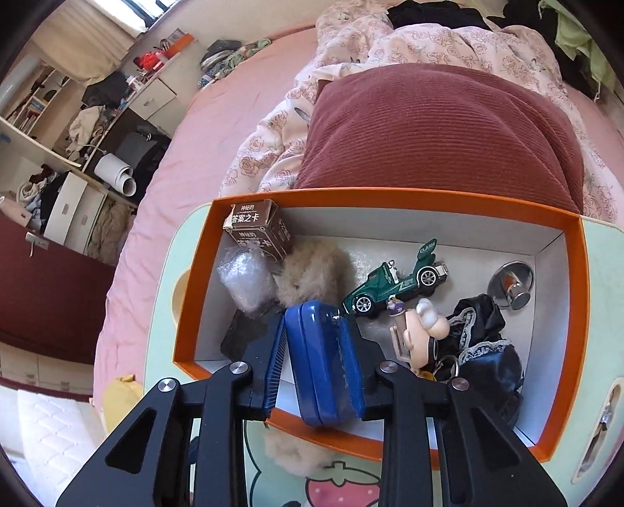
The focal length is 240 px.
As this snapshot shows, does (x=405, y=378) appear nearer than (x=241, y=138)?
Yes

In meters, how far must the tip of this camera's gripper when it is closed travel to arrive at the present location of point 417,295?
0.064

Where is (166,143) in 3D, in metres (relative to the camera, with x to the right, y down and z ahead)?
(-0.951, -0.776, 1.237)

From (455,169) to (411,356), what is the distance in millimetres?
131

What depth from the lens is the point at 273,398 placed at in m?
0.072

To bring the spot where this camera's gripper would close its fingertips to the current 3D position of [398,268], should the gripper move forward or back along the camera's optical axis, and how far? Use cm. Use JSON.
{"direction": "forward", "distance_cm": 2.7}

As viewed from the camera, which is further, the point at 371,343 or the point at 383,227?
the point at 383,227

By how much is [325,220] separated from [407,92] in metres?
0.143

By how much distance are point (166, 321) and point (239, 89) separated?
939 millimetres

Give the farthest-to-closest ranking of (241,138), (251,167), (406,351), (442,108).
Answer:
1. (241,138)
2. (251,167)
3. (442,108)
4. (406,351)

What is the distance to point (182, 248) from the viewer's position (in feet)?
0.914

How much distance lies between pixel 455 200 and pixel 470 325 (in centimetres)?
6.6

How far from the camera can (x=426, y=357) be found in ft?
0.345

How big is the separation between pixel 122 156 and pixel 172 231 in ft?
4.128

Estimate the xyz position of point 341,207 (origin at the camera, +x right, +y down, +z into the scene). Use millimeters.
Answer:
(18, -32, 141)

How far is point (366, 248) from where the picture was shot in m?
0.168

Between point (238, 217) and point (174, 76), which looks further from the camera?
point (174, 76)

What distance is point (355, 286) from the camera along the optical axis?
0.161 meters

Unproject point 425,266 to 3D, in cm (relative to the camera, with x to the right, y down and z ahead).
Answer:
(6.5, 0.3, 12.8)

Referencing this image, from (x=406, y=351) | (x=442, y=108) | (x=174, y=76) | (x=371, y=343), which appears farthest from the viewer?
(x=174, y=76)

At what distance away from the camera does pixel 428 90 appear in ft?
0.498

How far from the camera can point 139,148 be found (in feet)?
3.873

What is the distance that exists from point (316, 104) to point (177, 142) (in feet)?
2.883

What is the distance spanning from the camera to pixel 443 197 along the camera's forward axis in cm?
10.6

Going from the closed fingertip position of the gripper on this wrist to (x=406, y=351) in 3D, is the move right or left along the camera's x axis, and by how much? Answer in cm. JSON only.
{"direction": "right", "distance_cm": 5.0}

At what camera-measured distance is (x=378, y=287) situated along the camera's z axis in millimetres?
139

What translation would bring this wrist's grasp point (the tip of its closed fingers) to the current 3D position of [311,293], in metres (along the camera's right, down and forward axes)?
(-0.001, -0.017, 0.015)
